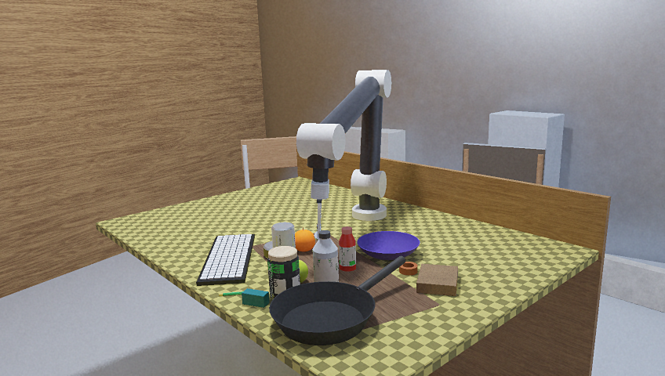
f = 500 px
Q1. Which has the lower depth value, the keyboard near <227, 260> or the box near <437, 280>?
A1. box

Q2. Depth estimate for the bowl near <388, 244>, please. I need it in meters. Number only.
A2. 1.58

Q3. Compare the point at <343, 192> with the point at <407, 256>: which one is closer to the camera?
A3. point at <407, 256>

